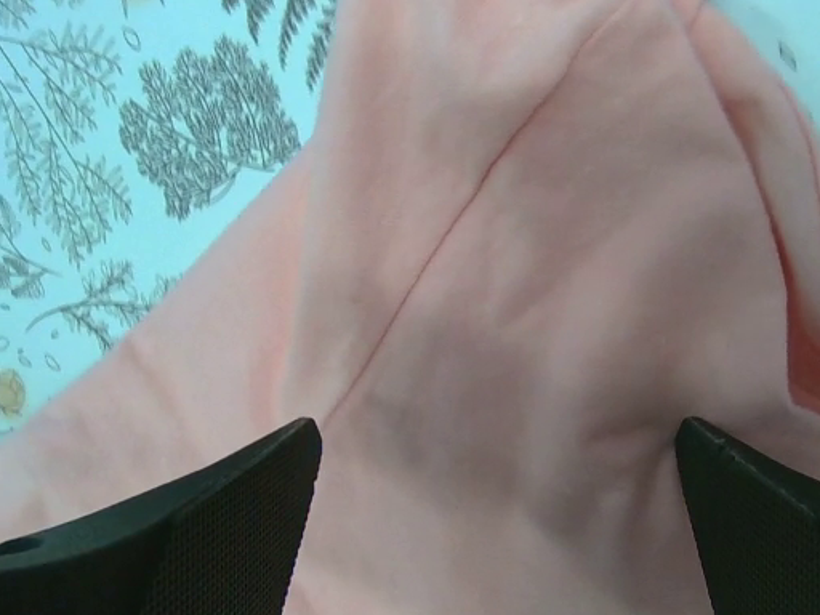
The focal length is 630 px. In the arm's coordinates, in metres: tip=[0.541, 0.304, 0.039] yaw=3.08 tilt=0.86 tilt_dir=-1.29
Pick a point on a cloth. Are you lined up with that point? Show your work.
Cloth: at (519, 277)
Going straight down, the gripper lands at: (513, 422)
Error right in the picture ≈ 0.002 m
Error up in the picture ≈ 0.036 m
Picture right, in the arm's axes = (cos(yaw), sin(yaw)) = (cos(3.08), sin(3.08)) = (-0.998, 0.062)
Picture up, in the arm's axes = (-sin(yaw), cos(yaw)) = (-0.062, -0.998)
Move = error right × picture right + error up × picture up = 0.002 × (-0.998, 0.062) + 0.036 × (-0.062, -0.998) = (-0.004, -0.036) m
Target = tip + move = (0.541, 0.304) + (-0.004, -0.036) = (0.537, 0.268) m
Length of the move = √((-0.004)² + (-0.036)²) = 0.036 m
Lined up (within 0.02 m)? 0.036 ≥ 0.02, so no
